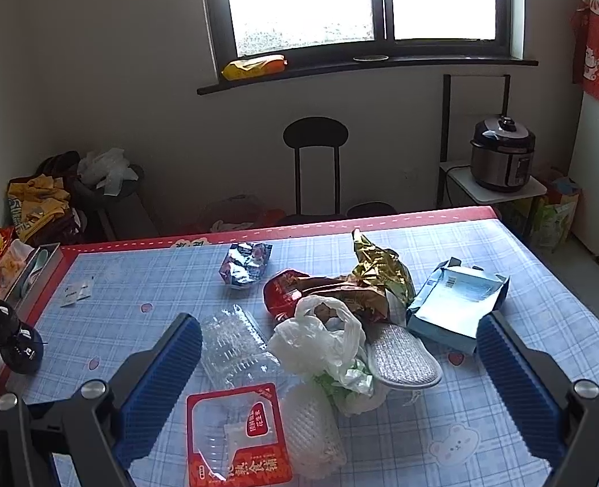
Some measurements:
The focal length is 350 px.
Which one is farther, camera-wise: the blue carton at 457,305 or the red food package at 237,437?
I think the blue carton.
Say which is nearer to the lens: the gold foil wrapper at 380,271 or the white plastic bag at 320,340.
Pretty sure it's the white plastic bag.
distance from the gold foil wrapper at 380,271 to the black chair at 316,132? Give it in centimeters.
Around 86.2 cm, point to point.
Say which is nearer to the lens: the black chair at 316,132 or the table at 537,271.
The closer one is the table.
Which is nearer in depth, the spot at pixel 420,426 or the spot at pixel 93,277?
Going with the spot at pixel 420,426.
